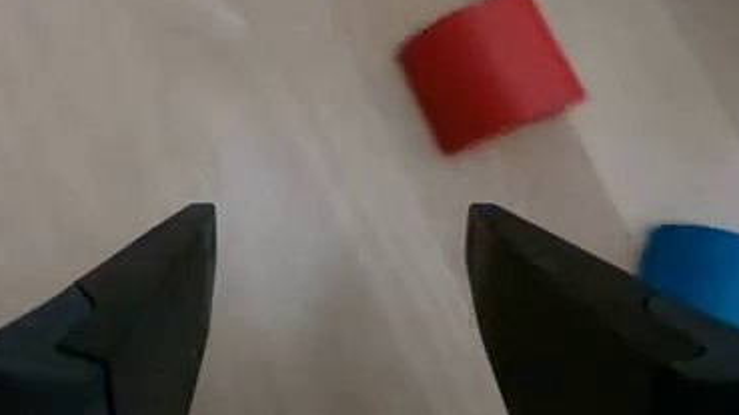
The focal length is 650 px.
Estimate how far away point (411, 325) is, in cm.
14.1
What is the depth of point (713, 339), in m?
0.06
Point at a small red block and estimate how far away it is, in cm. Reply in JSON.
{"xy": [491, 79], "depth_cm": 14.4}
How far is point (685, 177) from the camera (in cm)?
16.6
